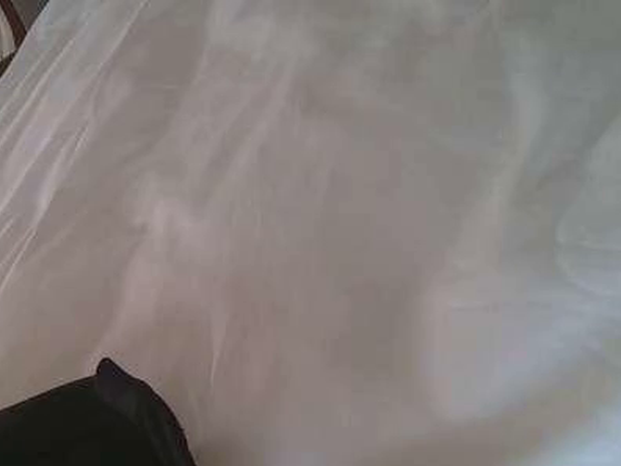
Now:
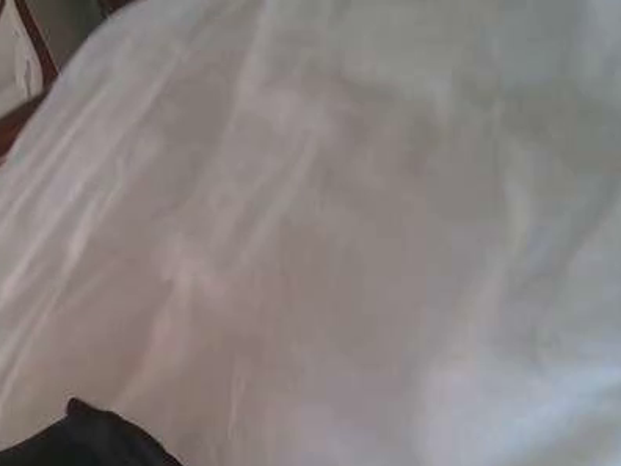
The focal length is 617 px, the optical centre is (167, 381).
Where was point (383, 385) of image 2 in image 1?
[379, 312]
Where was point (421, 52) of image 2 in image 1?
out of view
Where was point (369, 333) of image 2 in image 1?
[361, 258]
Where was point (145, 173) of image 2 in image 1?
[114, 117]
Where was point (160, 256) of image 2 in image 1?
[133, 200]
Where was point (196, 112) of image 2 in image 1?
[168, 50]
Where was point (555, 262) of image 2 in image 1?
[571, 160]
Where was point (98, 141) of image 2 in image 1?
[66, 91]
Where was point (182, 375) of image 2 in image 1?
[158, 321]
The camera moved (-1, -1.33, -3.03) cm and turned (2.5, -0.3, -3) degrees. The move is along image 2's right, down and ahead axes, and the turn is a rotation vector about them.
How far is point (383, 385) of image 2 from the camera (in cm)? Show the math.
In image 1: (379, 312)
Lens distortion: small
Corrected for the turn = (379, 312) rotated by (-2.5, 0.3, 3) degrees = (384, 350)
Shift in y = 350 − 385 = -35 px
Pixels from centre = 350 − 381 = -31 px
Depth = (focal length × move down − pixels from centre × move ahead) / shift = (617 × (-1.33) − (-31) × (-3.03)) / (-35) = (-820.61 − 93.93) / (-35) = -914.54 / (-35) = 26.1 cm
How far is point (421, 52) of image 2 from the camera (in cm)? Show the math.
In image 1: out of view, so can't triangulate
Depth by eye ≈ 43.6 cm
